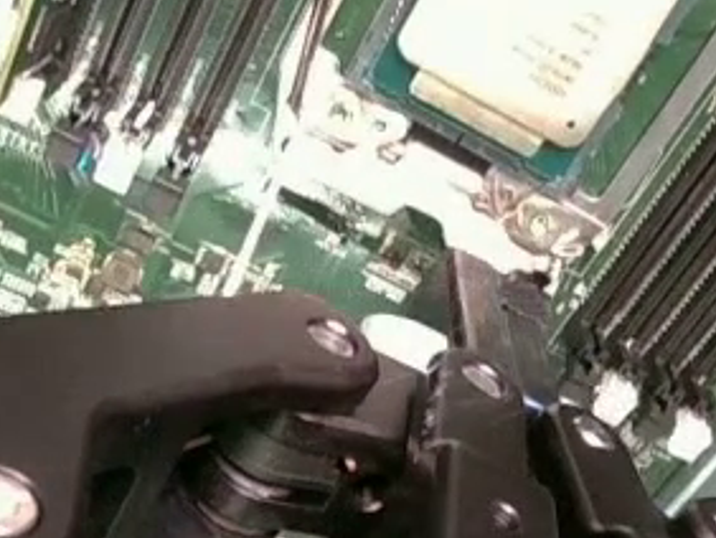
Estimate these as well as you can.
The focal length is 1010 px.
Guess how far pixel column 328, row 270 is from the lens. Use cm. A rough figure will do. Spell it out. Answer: Twenty-two centimetres
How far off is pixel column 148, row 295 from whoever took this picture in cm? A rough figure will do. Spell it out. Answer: Twenty-three centimetres
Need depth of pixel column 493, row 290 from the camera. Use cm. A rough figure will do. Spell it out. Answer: Sixteen centimetres
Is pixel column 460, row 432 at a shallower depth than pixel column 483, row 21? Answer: Yes
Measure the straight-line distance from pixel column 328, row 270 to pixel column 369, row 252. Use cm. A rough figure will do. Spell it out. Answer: One centimetre
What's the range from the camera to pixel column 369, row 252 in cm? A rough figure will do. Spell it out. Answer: Twenty-two centimetres
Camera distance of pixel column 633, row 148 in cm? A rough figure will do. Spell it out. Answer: Twenty-one centimetres
